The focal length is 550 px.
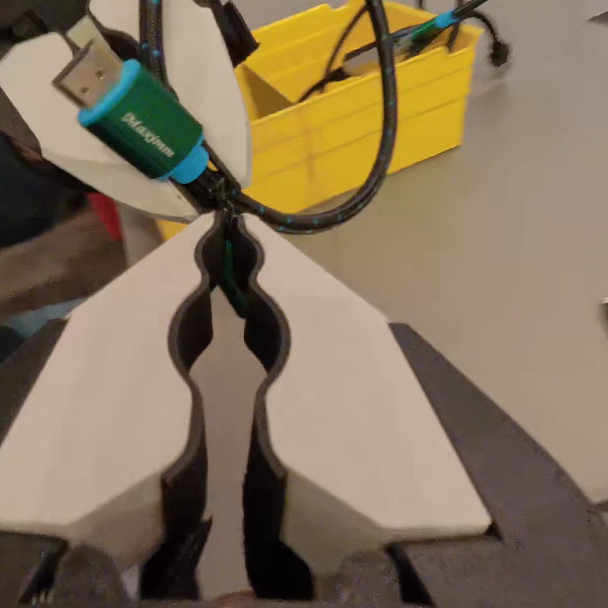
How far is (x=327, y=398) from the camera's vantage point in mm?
83

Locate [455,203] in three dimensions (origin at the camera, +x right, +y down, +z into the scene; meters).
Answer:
(0.118, -0.084, 0.459)

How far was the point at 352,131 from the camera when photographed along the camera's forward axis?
0.450m

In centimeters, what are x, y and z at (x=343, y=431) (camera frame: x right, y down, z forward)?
(0.5, 1.7, 7.8)

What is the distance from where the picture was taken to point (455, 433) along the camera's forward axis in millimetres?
80

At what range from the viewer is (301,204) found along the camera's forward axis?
48.3 centimetres

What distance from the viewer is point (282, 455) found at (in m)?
0.074

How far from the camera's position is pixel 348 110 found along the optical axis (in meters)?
0.433

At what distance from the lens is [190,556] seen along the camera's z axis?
28.9 cm

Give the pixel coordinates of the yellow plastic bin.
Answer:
(370, 108)

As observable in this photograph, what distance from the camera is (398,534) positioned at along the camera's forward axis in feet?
0.221
